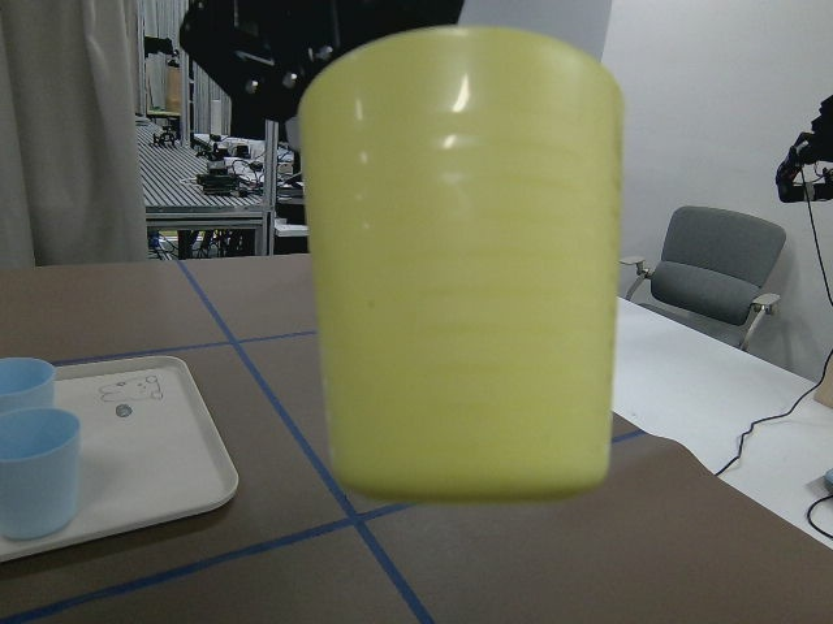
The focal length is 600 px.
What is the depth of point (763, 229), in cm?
233.5
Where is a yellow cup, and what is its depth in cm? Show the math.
Position in the image: (461, 146)
Edge pixels: (460, 27), (460, 499)
Size in pixels = 499 - 27 = 472 px
True size ≈ 9.1 cm
Depth = focal length · true size / size in pixels = 600 · 9.1 / 472 = 11.6 cm
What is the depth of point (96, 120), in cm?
151.2
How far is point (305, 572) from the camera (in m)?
0.48
